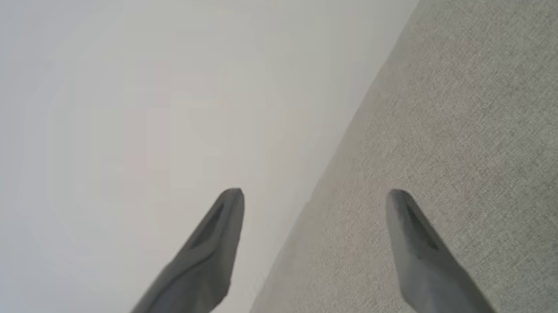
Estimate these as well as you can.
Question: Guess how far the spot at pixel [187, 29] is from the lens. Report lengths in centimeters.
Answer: Approx. 55.5 centimeters.

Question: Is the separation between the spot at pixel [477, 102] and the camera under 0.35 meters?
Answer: Yes.

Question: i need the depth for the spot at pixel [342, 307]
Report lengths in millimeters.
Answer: Approx. 301 millimeters.

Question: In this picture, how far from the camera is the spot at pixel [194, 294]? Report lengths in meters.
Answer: Approx. 0.081 meters.

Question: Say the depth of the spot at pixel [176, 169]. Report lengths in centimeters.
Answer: Approx. 71.9 centimeters.

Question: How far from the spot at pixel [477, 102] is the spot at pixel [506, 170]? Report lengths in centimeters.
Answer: Approx. 4.9 centimeters.

